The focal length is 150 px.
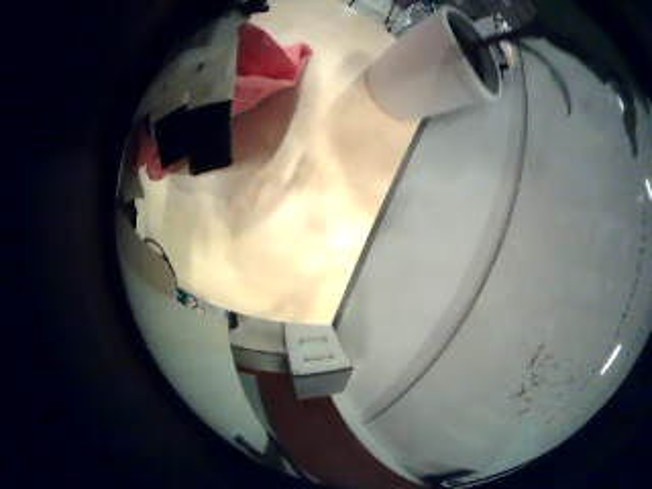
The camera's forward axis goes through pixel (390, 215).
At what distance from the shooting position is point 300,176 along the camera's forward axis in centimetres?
24.2

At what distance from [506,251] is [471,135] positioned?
2.182 ft

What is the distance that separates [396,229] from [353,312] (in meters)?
0.715

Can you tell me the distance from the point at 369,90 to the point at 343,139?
0.120m

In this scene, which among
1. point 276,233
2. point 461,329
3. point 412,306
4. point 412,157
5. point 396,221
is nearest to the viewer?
point 276,233

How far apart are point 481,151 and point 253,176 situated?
89.6 cm

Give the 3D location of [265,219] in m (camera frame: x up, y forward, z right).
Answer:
(-0.007, 0.222, -0.220)

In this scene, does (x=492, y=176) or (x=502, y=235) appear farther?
(x=492, y=176)

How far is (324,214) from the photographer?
284mm

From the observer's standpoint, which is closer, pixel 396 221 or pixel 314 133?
pixel 314 133

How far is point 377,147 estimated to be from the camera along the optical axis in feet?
1.029

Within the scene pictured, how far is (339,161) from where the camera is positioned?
0.276 m

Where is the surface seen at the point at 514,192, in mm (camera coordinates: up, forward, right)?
(94, 522, 513)

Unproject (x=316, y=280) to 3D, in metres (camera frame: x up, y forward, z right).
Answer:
(-0.143, 0.300, -0.163)

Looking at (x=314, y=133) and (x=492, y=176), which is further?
(x=492, y=176)

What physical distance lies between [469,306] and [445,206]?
47.8 centimetres

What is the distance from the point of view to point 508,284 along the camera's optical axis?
1.420ft

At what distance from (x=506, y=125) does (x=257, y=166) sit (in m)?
1.012

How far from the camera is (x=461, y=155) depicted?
2.550 feet

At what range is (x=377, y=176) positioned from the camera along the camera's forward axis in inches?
13.00

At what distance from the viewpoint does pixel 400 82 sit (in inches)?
7.94

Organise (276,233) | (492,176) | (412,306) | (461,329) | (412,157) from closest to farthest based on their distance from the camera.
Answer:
(276,233)
(461,329)
(492,176)
(412,306)
(412,157)

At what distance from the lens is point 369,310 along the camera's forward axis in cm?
89.5
